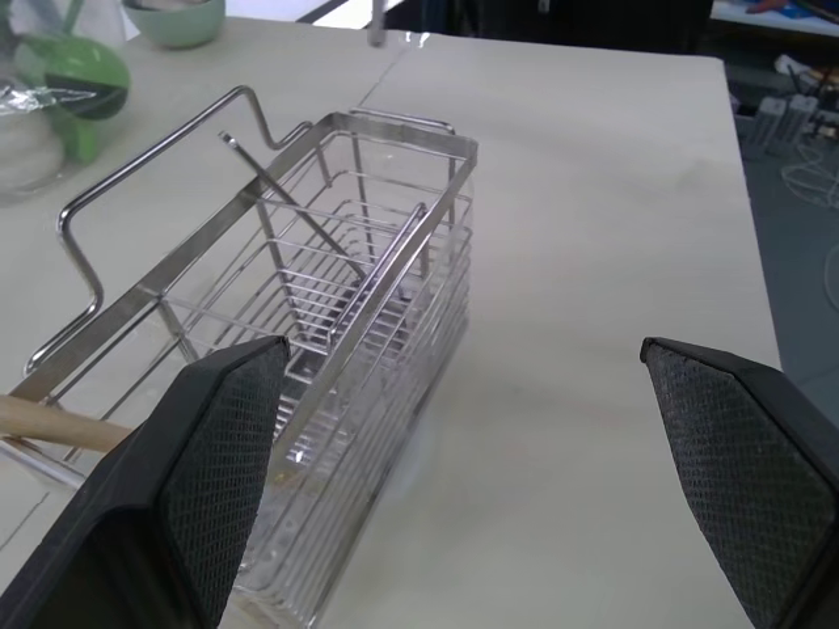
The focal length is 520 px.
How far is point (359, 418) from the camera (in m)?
0.222
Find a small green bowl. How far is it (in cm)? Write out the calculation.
Pixel: (207, 19)
Edges: (136, 26), (222, 23)
Size in pixels = √((222 − 136)² + (26 − 23)²) = 86 px
True size ≈ 10.9 cm
Depth = focal length × true size ÷ size in pixels = 520 × 10.9 ÷ 86 = 65.9 cm
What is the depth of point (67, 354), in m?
0.179
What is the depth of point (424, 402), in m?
0.305
